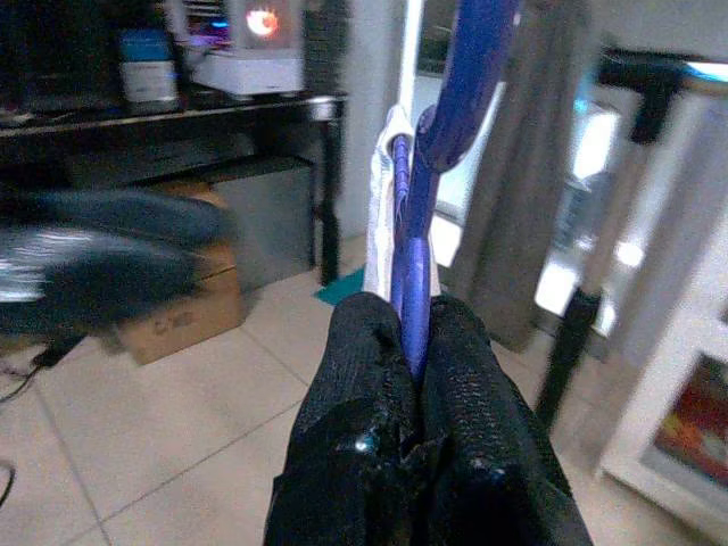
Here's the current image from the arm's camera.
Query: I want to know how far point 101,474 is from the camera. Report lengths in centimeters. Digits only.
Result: 98.6
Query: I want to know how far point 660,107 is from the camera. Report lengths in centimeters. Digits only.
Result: 28.5
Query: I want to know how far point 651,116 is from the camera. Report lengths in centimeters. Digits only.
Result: 29.0
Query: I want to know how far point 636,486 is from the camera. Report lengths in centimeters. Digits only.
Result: 98.5
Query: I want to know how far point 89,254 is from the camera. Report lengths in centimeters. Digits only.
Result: 11.8
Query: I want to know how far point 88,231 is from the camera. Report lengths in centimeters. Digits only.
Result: 12.2
